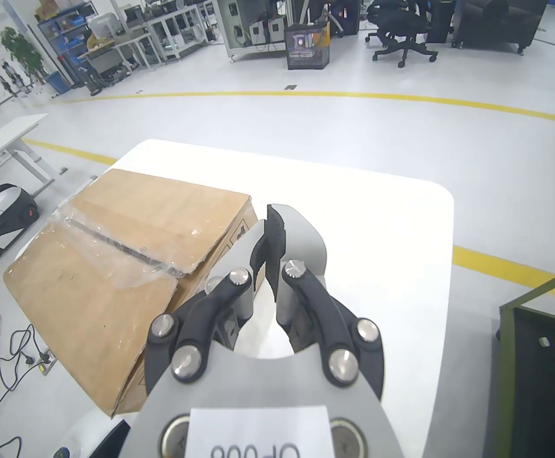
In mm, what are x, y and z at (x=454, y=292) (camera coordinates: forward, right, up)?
(801, 775, -292)

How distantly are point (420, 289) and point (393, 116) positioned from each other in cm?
175.6

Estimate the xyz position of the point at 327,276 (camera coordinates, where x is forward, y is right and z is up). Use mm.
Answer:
(341, 97, -90)

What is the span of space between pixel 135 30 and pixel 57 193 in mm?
3703

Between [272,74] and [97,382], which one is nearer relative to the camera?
[97,382]

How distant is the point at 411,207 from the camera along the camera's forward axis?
0.380 metres

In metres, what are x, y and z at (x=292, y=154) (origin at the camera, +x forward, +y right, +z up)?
(1.530, 0.179, 0.500)

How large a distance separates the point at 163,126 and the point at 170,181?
2.361 m

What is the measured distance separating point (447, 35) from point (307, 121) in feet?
7.816

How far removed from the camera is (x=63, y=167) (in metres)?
2.133

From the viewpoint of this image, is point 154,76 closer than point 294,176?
No

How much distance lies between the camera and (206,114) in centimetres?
220.2

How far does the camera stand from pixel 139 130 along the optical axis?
7.486 ft

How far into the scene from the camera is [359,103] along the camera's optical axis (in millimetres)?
1767

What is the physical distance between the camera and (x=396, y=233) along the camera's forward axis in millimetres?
356

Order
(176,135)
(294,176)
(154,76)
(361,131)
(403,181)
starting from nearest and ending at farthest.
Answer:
1. (403,181)
2. (294,176)
3. (361,131)
4. (176,135)
5. (154,76)

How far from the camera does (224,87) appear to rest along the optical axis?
2560 millimetres

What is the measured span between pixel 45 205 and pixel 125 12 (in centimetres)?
421.9

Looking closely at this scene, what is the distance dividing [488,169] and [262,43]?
312.1 centimetres

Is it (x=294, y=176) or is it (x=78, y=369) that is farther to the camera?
(x=294, y=176)

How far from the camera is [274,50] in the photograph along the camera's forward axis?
3.026 metres

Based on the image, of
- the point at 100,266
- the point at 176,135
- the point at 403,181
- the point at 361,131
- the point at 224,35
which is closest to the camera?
the point at 100,266

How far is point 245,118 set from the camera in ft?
6.493
